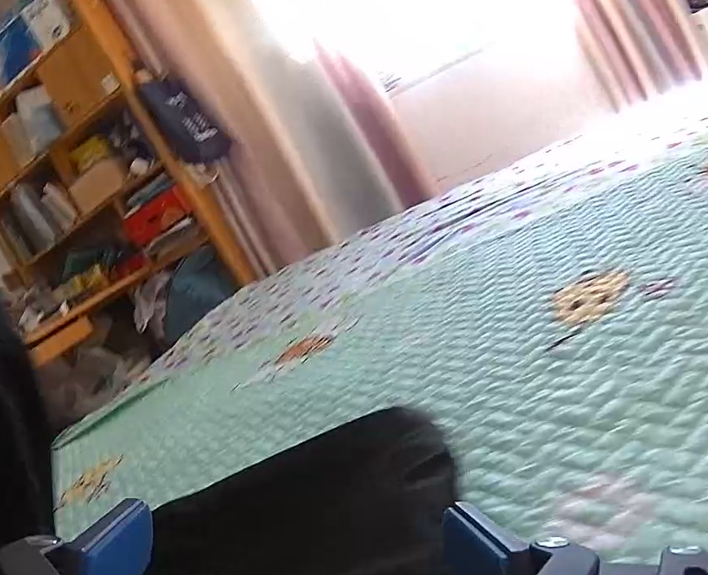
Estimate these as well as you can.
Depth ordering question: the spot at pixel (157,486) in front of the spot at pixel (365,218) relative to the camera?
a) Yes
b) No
a) Yes
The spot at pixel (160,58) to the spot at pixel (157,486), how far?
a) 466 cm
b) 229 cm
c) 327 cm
b) 229 cm
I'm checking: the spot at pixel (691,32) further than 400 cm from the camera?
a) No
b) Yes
a) No
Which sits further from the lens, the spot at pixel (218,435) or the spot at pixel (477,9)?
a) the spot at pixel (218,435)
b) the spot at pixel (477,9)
b) the spot at pixel (477,9)
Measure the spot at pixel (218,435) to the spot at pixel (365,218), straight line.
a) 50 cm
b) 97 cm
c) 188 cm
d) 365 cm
c) 188 cm
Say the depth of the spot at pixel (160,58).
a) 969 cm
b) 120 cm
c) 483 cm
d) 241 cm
d) 241 cm
